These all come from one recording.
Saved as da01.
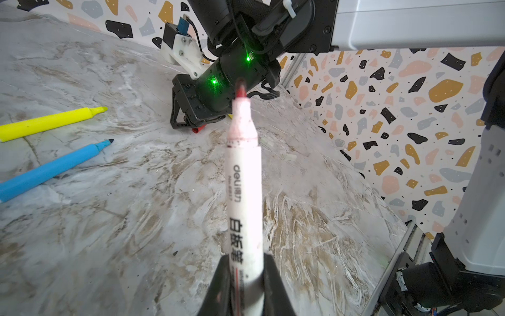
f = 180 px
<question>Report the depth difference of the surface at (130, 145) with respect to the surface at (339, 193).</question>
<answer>Around -20.3cm.</answer>
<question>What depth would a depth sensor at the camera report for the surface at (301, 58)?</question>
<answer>Around 81.4cm.</answer>
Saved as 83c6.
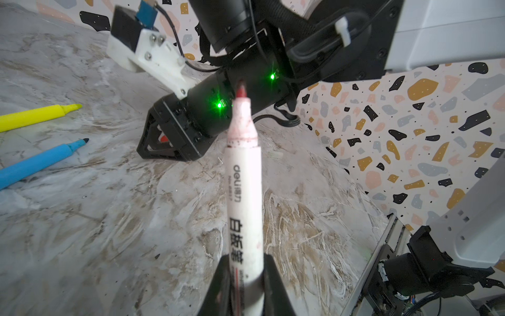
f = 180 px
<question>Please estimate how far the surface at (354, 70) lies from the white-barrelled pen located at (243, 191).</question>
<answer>Around 14.3cm.</answer>
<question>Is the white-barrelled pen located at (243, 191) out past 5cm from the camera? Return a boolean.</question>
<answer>True</answer>
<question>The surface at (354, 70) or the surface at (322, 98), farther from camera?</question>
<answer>The surface at (322, 98).</answer>
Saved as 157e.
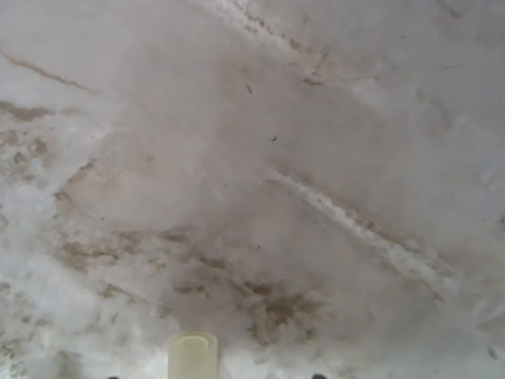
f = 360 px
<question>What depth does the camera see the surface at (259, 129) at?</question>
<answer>Around 11.6cm.</answer>
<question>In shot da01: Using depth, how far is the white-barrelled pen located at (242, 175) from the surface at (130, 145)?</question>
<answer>Around 28.1cm.</answer>
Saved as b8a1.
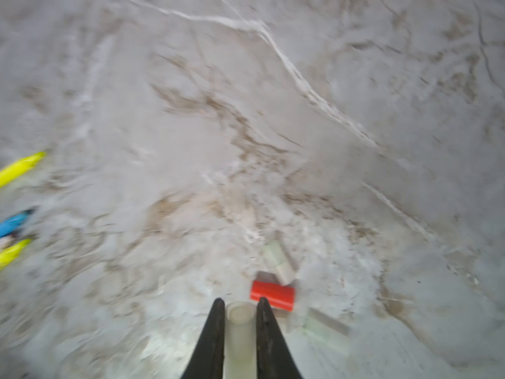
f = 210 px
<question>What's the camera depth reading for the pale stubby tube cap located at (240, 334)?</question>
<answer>Around 7.9cm.</answer>
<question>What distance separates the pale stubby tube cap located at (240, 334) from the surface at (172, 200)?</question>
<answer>Around 17.7cm.</answer>
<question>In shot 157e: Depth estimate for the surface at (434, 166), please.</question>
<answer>Around 12.0cm.</answer>
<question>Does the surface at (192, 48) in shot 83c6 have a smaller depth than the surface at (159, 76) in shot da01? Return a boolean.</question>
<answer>False</answer>
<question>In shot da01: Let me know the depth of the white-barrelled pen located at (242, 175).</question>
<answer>Around 6.2cm.</answer>
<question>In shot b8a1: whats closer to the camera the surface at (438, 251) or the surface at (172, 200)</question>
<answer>The surface at (438, 251).</answer>
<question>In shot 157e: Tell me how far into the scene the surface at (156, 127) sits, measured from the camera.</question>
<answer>Around 11.4cm.</answer>
